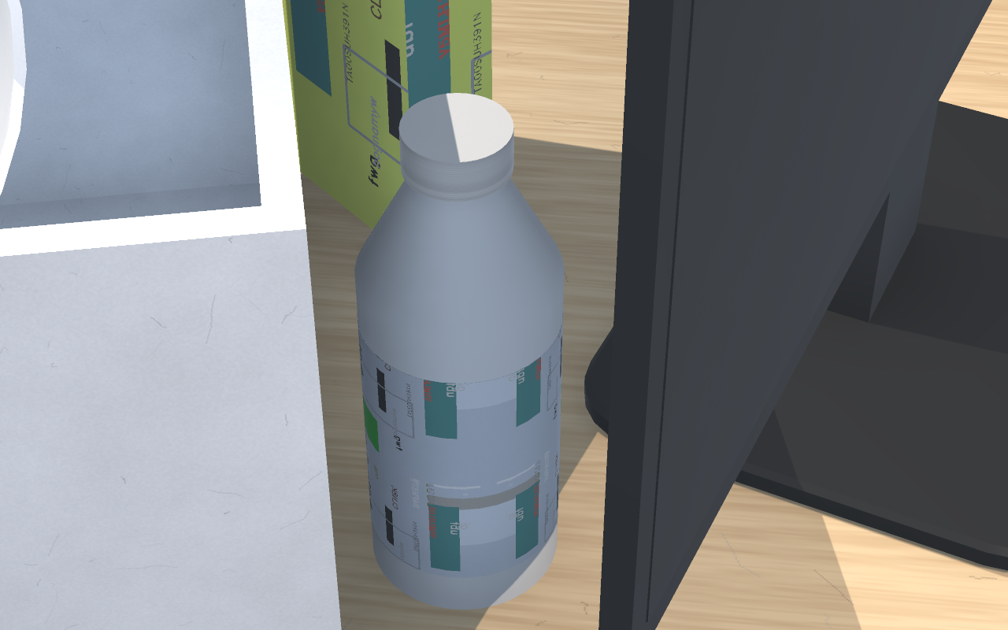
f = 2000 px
line length the spot at (x=917, y=144) to the bottle at (x=461, y=365) (cm)	21
deeper object, the spot at (x=209, y=379) vs the spot at (x=353, y=296)	spot at (x=353, y=296)
the bottle at (x=461, y=365)/the spot at (x=850, y=390) closer to camera	bottle at (x=461, y=365)
the spot at (x=917, y=144) z-depth (cm)	68
